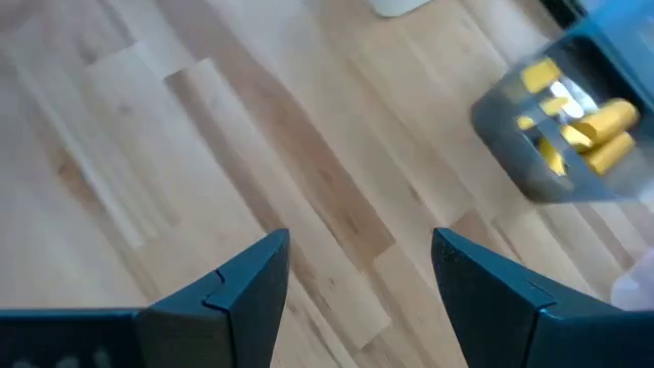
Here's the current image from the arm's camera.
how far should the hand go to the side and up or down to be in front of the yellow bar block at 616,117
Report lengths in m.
Right 0.276 meters, then up 0.004 meters
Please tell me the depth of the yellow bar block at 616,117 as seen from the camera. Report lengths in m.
0.331 meters
